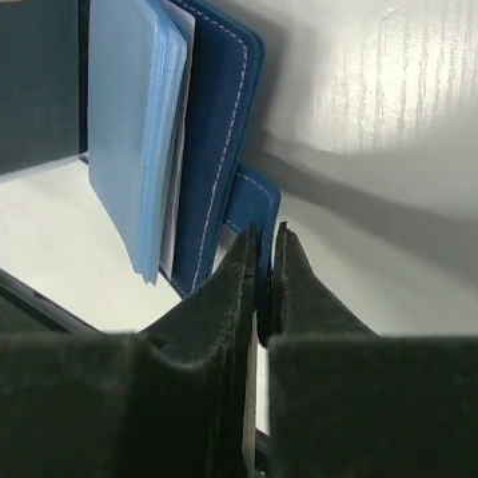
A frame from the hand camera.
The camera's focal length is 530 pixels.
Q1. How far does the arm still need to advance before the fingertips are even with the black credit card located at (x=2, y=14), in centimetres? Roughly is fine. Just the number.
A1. 6

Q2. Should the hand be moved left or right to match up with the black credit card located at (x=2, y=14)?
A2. left

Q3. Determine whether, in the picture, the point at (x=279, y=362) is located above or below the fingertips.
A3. below

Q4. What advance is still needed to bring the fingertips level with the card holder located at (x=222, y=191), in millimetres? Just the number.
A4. 14

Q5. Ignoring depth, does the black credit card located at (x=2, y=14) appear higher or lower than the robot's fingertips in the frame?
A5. higher

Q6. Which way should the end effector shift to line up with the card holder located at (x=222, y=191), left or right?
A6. left

